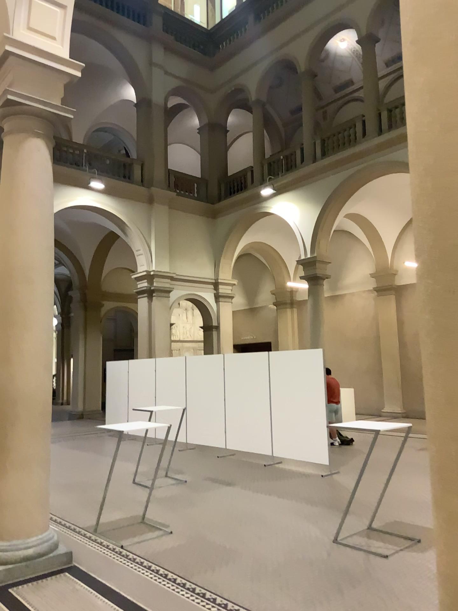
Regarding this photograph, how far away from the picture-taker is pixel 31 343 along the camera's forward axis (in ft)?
15.0

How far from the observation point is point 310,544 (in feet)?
15.4

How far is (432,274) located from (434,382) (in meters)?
0.31

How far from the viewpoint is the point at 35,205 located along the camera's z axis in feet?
15.8

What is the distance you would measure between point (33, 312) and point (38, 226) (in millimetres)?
829

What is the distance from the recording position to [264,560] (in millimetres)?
4336

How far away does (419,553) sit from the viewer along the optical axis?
441 cm

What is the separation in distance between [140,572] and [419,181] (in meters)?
3.83

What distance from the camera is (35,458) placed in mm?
4504

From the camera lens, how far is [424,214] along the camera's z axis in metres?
1.55

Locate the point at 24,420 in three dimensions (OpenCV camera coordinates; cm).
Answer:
(-179, 106, 445)

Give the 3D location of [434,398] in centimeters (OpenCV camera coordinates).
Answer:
(59, 29, 146)

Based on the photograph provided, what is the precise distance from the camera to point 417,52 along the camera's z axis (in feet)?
5.23

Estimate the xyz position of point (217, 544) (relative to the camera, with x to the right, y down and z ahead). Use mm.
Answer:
(-101, 2263, 4684)

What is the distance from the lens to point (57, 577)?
407 cm
